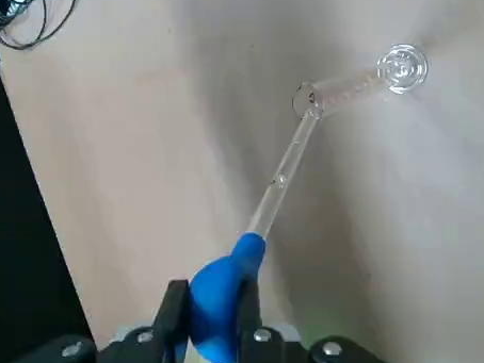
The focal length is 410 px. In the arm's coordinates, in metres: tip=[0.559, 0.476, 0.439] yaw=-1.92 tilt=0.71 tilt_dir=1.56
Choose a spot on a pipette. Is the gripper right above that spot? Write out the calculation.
Pipette: pixel (281, 177)
Going straight down, the gripper lands at: (468, 105)
Offset right in the picture ≈ -0.032 m
Offset up in the picture ≈ 0.012 m (as if seen from straight overhead; perspective puts the point's pixel below the landing spot)
Picture right, in the arm's axes = (cos(yaw), sin(yaw)) = (cos(-1.92), sin(-1.92)) = (-0.342, -0.940)
Picture up, in the arm's axes = (-sin(yaw), cos(yaw)) = (0.940, -0.342)
Move = offset right × picture right + offset up × picture up = -0.032 × (-0.342, -0.940) + 0.012 × (0.940, -0.342) = (0.022, 0.026) m
New position = tip + move = (0.559, 0.476) + (0.022, 0.026) = (0.581, 0.502) m
Length of the move = √(0.022² + 0.026²) = 0.034 m
Lined up (within 0.02 m)? 0.034 ≥ 0.02, so no
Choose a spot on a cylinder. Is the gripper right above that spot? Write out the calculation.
Cylinder: pixel (353, 87)
Going straight down, the gripper lands at: (468, 105)
Offset right in the picture ≈ -0.078 m
Offset up in the picture ≈ 0.032 m
Picture right, in the arm's axes = (cos(yaw), sin(yaw)) = (cos(-1.92), sin(-1.92)) = (-0.342, -0.940)
Picture up, in the arm's axes = (-sin(yaw), cos(yaw)) = (0.940, -0.342)
Move = offset right × picture right + offset up × picture up = -0.078 × (-0.342, -0.940) + 0.032 × (0.940, -0.342) = (0.057, 0.062) m
New position = tip + move = (0.559, 0.476) + (0.057, 0.062) = (0.616, 0.538) m
Length of the move = √(0.057² + 0.062²) = 0.084 m
Lined up (within 0.02 m)? 0.084 ≥ 0.02, so no
